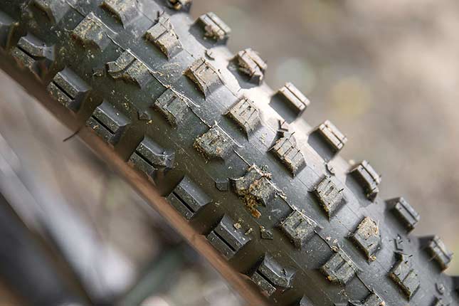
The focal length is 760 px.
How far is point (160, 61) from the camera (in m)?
0.25
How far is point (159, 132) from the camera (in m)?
0.25
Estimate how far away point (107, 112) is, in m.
0.25
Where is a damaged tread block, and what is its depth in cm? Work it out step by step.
Pixel: (405, 275)
Edge pixels: (397, 252), (412, 296)
Span in pixels = sqrt((412 - 397)^2 + (296 - 252)^2) = 46 px
Real span: about 1.6 cm
Distance from the camera = focal length * real span / span in pixels = 760 * 1.6 / 46 = 26.4 cm
